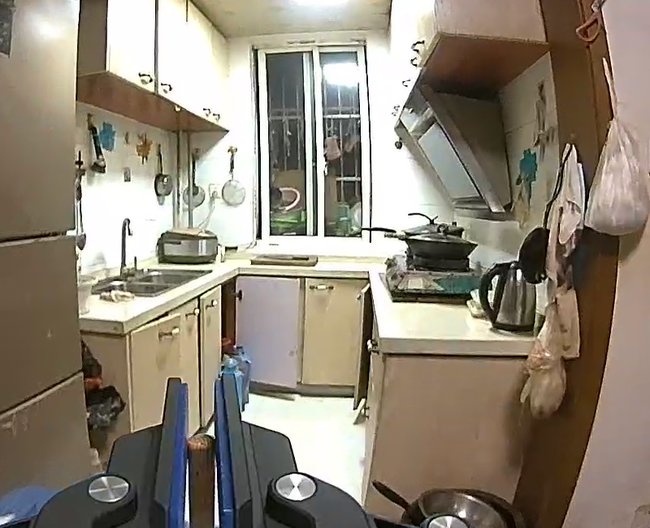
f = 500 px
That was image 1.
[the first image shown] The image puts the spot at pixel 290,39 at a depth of 3.25 m.
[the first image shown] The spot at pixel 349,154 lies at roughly 3.43 m from the camera.
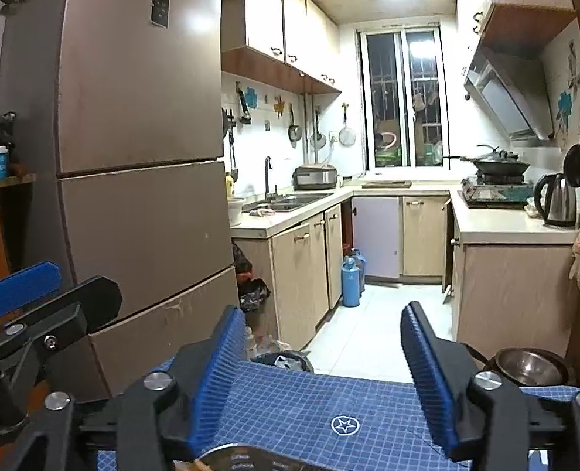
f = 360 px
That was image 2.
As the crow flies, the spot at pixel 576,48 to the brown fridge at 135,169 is 1.65 m.
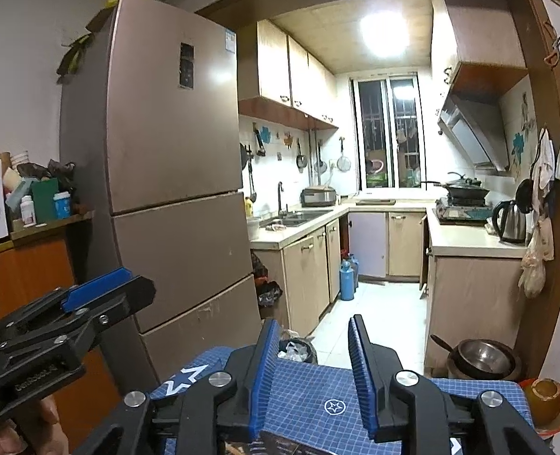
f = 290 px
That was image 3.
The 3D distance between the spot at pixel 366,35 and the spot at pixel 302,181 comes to 1.69 m.
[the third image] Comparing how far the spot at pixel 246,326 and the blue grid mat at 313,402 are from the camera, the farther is the spot at pixel 246,326.
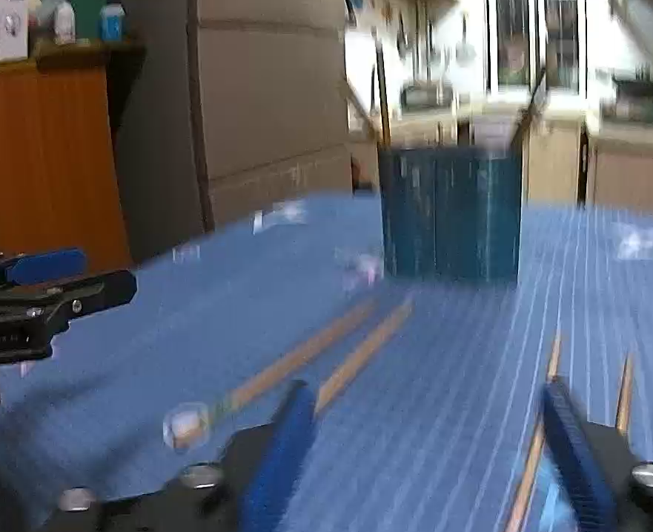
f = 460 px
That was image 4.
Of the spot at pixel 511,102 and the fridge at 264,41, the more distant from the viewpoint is the spot at pixel 511,102.
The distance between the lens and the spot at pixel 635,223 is 0.57 m.
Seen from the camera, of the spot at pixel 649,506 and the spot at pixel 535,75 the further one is the spot at pixel 535,75.
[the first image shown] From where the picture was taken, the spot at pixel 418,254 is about 2.06 m away.
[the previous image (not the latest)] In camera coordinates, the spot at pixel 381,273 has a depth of 2.81 m.
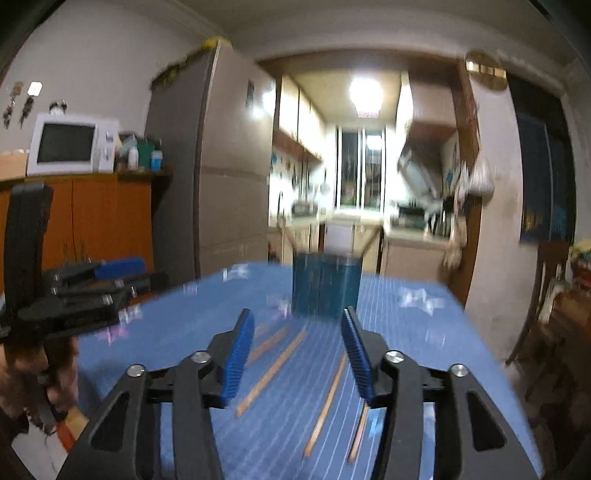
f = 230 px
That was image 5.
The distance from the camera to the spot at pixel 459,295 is 1.21 m.
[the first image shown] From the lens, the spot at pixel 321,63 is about 3.32 m away.
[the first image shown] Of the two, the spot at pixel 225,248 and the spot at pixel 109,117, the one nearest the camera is the spot at pixel 109,117.
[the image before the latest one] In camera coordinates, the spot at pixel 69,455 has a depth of 0.26 m.
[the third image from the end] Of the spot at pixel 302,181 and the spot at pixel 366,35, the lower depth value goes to the spot at pixel 366,35.
